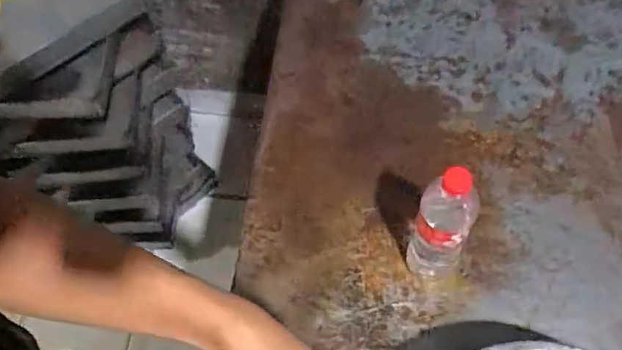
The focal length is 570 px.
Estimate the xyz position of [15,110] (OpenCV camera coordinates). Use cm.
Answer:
(-55.4, -12.0, 108.6)

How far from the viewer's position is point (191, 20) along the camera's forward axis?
1.66 m

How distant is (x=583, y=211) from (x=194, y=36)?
1.23m

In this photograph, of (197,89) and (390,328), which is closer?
(390,328)

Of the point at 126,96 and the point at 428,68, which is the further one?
the point at 126,96

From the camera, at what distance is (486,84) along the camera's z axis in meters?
0.99

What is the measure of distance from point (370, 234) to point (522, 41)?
49.4 centimetres

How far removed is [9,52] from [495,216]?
3.162ft

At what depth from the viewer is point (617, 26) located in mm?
1015

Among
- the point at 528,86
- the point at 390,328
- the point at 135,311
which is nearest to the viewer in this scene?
the point at 135,311

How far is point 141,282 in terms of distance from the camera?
0.40 meters

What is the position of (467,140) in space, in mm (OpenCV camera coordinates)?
(252, -55, 924)

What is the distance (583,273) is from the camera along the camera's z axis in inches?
31.51

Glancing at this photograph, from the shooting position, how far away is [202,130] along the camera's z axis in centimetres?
217.9

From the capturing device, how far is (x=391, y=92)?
1008 millimetres

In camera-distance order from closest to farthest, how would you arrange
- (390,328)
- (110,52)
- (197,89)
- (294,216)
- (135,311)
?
(135,311) → (390,328) → (294,216) → (110,52) → (197,89)

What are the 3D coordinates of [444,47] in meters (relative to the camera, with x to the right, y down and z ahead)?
(0.238, -0.226, 1.035)

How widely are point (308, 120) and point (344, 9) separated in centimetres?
28.7

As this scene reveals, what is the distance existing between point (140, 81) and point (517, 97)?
789 millimetres

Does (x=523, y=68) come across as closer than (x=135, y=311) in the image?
No

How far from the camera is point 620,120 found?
0.93m

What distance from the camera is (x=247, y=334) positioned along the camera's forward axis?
39.6 cm

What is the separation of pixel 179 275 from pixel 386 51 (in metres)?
0.73
